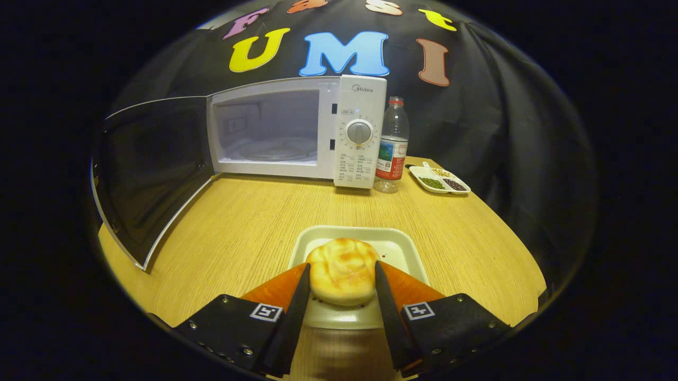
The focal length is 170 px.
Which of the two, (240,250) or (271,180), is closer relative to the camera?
(240,250)

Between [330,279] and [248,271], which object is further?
[248,271]

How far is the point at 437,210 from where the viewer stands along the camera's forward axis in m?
0.31

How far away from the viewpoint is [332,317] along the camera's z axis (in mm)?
123

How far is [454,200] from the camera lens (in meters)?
0.35

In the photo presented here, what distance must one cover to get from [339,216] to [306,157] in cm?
17.6

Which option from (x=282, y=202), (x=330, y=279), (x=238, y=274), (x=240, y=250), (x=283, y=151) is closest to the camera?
(x=330, y=279)

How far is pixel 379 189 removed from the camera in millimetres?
357

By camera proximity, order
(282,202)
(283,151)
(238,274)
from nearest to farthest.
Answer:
(238,274) → (282,202) → (283,151)

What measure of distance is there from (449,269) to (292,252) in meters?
0.22

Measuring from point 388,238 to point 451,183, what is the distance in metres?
0.30

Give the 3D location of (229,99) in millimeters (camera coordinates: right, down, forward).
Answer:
(-220, -216, 225)

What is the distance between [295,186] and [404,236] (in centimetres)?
25.0

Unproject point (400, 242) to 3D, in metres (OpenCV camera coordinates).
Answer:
(0.080, 0.072, 0.225)

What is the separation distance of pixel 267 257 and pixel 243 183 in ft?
0.82

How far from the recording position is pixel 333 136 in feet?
0.94

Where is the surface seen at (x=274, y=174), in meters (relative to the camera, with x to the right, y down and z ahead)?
(-0.153, -0.057, 0.360)

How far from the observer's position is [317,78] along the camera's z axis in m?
0.22

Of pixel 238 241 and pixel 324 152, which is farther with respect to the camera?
pixel 324 152

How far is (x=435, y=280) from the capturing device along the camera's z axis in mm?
179

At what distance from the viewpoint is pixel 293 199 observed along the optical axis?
1.057 ft

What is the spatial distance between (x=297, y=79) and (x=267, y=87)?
0.187 feet

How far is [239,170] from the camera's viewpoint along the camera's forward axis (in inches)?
13.65
